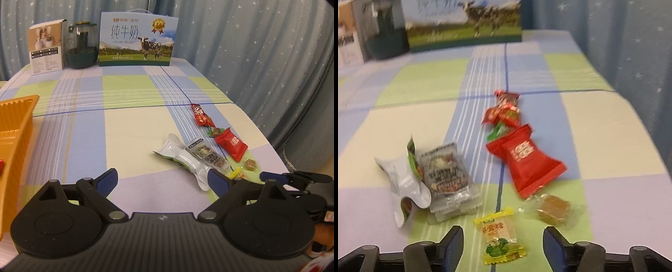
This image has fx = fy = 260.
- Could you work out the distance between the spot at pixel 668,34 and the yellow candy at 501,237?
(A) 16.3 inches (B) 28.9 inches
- (B)
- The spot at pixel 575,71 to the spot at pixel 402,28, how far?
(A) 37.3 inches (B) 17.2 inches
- (B)
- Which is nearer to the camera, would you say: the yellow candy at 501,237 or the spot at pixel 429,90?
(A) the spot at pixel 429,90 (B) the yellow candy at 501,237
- (B)
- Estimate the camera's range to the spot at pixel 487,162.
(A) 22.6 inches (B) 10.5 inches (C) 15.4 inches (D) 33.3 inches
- (B)
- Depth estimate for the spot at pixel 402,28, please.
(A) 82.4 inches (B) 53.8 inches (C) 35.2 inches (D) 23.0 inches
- (D)
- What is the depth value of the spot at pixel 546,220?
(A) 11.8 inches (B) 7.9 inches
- (B)
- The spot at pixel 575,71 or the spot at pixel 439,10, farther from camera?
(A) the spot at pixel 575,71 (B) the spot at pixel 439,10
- (B)
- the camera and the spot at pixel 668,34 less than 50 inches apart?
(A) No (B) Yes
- (B)
